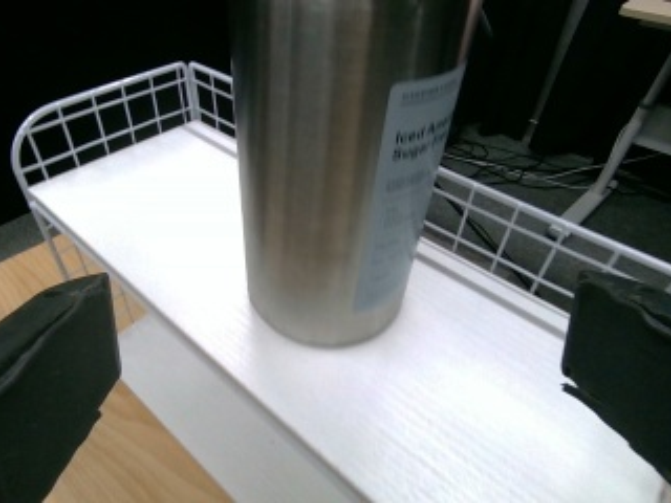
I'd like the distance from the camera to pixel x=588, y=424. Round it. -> 0.21 metres.
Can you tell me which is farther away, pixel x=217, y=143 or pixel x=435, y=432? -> Pixel x=217, y=143.
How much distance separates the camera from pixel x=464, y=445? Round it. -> 0.20 metres.
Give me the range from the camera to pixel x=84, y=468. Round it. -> 0.37 metres.
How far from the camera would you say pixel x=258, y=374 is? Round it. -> 0.21 metres.
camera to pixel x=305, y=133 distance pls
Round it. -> 0.15 metres.
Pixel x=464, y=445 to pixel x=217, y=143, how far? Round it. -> 0.28 metres.
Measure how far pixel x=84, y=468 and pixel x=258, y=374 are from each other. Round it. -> 0.26 metres.
